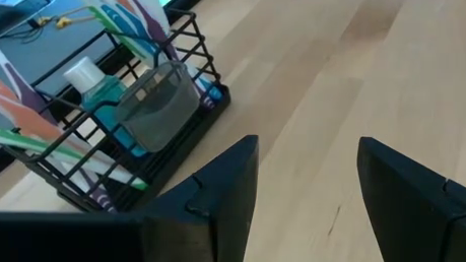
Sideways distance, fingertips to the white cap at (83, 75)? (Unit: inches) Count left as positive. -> +6
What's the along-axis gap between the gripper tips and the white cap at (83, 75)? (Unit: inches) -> 6
